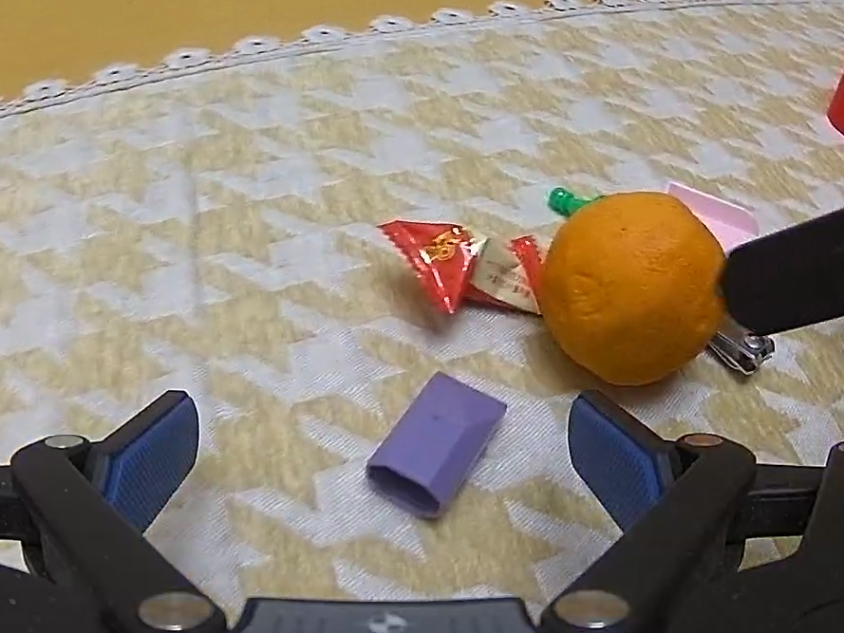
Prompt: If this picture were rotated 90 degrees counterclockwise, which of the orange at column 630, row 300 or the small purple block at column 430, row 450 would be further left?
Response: the orange

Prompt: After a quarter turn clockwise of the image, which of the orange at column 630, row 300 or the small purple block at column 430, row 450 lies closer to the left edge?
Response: the small purple block

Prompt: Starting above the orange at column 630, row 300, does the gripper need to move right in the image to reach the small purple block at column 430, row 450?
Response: no

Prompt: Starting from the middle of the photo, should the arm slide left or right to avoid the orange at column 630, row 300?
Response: left

